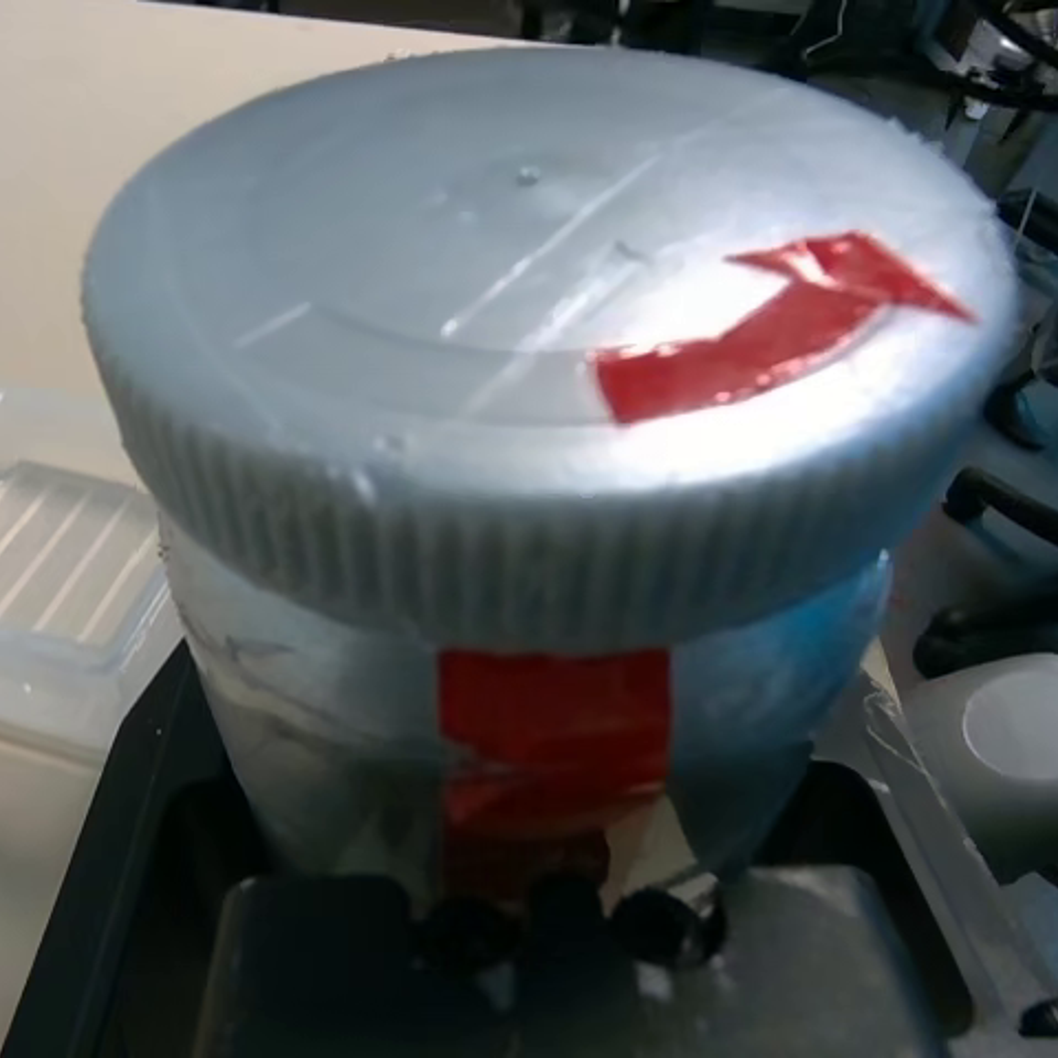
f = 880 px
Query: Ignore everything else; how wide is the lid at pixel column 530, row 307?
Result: approx. 5.8 centimeters
